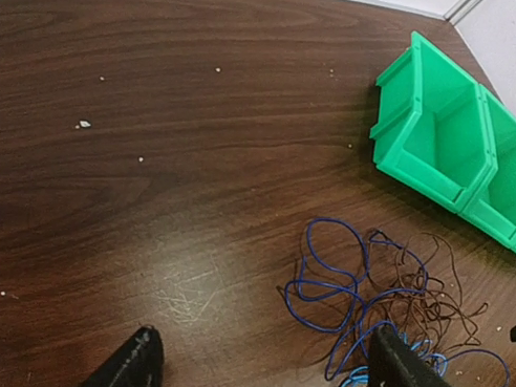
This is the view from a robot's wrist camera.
- sideways move needed to align with the green plastic bin @ 433,132? I need it in millimetres. Tell me briefly.
- 225 millimetres right to line up with the green plastic bin @ 433,132.
- would 600 millimetres of forward travel leave the gripper short of the green plastic bin @ 433,132
- no
